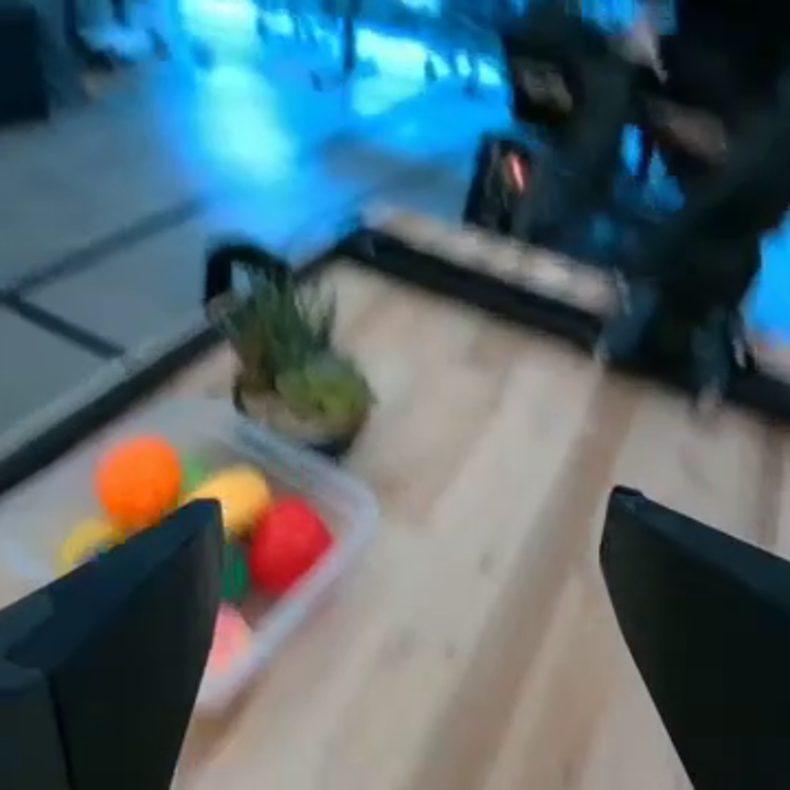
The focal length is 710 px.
Prompt: Please report the left/right offset of the tupperware at (x=25, y=523) from the gripper. (in m)
Response: left: 0.190m

Prompt: How much farther forward along the tool axis is the tupperware at (x=25, y=523) than the fingertips? (in m)
Response: approximately 0.256m

